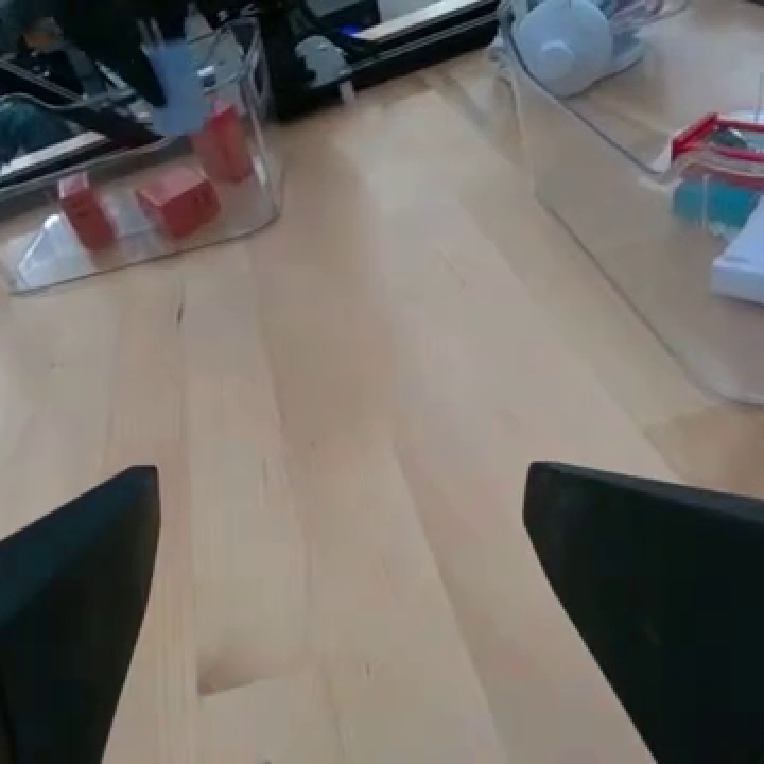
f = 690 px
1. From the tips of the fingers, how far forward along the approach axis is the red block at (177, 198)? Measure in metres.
0.431 metres
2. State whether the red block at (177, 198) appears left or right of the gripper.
Left
